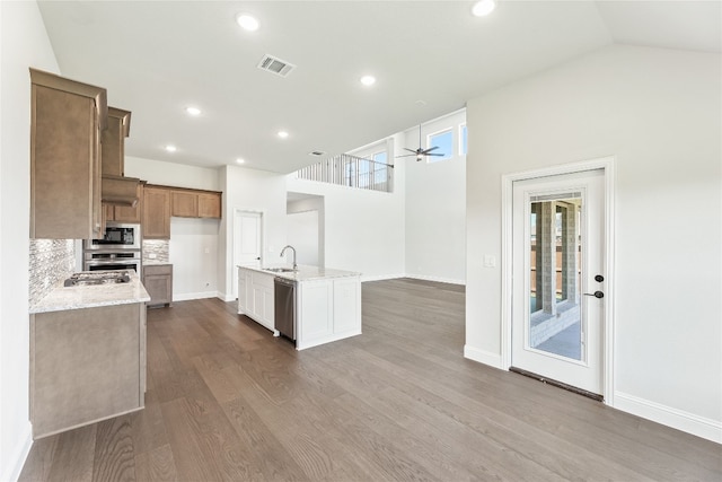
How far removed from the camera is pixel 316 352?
374cm

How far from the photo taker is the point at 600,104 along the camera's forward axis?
2.61 metres

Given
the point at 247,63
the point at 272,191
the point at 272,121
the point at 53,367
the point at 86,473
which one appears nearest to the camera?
the point at 86,473

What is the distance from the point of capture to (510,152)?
3191mm

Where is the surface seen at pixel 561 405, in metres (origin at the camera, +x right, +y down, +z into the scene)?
(1.65, 1.35, 2.54)

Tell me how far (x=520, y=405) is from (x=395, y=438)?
1.15m

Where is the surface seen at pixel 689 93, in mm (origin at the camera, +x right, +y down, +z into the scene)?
(2358, -1059, 2215)

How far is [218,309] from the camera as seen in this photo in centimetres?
584

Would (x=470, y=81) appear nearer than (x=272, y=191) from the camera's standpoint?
Yes

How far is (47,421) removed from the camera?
2.16m

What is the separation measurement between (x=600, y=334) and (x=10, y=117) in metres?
4.33

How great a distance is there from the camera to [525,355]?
10.3ft

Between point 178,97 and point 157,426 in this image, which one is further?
point 178,97

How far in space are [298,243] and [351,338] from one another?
23.1 feet

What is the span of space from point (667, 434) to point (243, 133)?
5589mm

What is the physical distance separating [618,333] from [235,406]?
10.5 ft

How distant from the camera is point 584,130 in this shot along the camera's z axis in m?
2.70

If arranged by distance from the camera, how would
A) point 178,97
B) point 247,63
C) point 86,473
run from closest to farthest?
point 86,473 → point 247,63 → point 178,97

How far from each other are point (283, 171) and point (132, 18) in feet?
16.2

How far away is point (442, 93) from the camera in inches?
132

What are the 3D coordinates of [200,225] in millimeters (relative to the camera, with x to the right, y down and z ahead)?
(-3577, -351, 6875)

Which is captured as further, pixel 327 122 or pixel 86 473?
pixel 327 122

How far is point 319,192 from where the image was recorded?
8.88m
